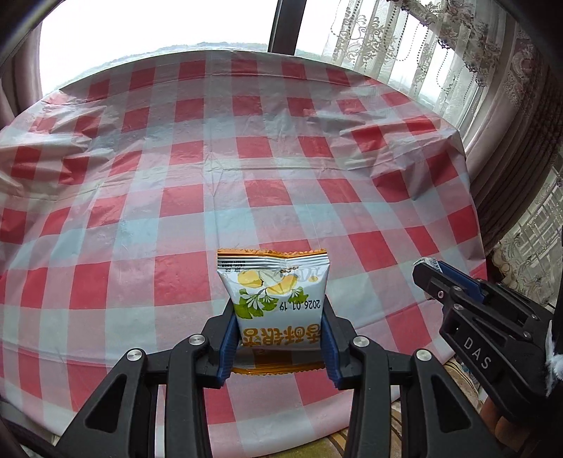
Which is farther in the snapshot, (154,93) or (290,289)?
(154,93)

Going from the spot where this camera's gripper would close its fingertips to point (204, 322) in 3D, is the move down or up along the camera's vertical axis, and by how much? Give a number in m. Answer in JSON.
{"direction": "down", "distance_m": 0.034}

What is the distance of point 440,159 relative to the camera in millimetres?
283

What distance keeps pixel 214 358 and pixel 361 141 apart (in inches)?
16.44

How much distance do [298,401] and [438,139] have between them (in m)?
0.43

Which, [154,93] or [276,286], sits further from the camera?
[154,93]

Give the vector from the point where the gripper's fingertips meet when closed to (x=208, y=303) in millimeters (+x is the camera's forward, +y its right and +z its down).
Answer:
(54, -63, 19)

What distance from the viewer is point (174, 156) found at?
30.1 cm

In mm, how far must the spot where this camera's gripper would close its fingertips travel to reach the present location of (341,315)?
99

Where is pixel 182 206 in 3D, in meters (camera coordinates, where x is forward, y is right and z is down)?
(0.246, -0.117, -0.045)

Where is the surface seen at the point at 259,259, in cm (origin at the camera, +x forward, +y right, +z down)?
(11.4, -1.0, 0.8)

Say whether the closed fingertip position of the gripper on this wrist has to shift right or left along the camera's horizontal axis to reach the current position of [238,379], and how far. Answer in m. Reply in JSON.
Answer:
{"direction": "left", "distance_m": 0.032}

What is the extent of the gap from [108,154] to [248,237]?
316mm

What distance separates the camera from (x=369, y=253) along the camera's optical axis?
252 millimetres

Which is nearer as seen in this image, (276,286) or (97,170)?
(276,286)

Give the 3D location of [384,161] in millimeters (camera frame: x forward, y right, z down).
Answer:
(339, 193, -149)

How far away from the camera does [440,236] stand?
29.6 centimetres

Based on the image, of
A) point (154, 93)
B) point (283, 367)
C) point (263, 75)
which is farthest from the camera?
point (263, 75)

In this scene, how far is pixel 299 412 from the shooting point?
0.455 feet

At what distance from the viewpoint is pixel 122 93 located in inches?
11.20

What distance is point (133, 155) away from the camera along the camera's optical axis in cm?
29.0

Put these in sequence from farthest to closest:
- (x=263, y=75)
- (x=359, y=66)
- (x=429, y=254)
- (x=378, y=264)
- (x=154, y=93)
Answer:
(x=359, y=66) → (x=263, y=75) → (x=154, y=93) → (x=429, y=254) → (x=378, y=264)

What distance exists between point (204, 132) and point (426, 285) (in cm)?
38.3

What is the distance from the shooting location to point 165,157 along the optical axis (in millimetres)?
298

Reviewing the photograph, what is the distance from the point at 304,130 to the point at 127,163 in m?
0.32

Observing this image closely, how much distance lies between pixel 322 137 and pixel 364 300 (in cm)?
31.0

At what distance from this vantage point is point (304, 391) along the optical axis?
15.0cm
